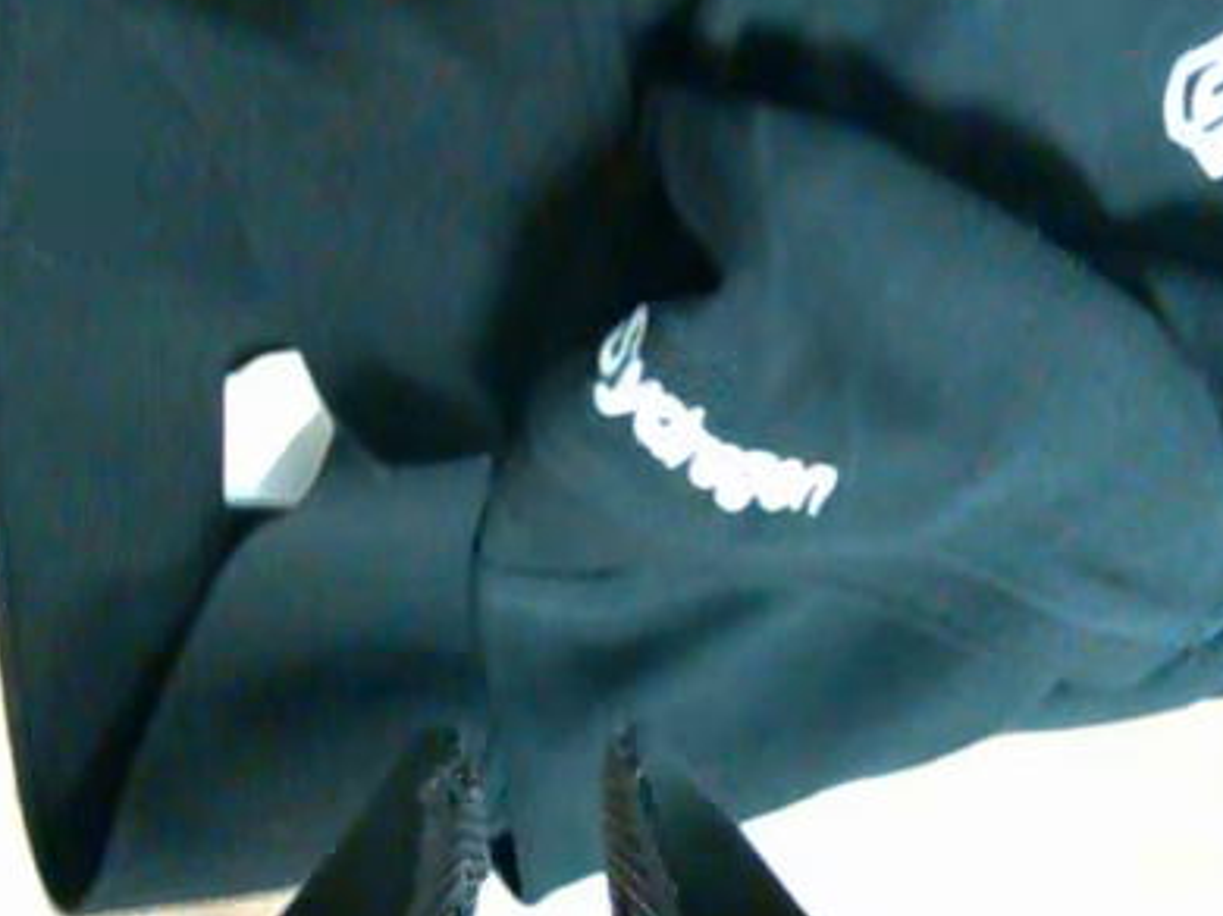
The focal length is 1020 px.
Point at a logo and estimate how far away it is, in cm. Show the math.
Location: (747, 478)
Endpoints: (602, 342), (803, 513)
Size in pixels = √((803 - 602)² + (513 - 342)²) = 264 px
Real size ≈ 3.9 cm
Depth = focal length × real size / size in pixels = 1020 × 3.9 / 264 = 15.1 cm
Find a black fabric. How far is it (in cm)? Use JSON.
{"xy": [421, 111], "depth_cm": 15.1}
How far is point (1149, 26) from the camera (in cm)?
16.3
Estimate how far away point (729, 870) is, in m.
0.066
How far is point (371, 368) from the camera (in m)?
0.165
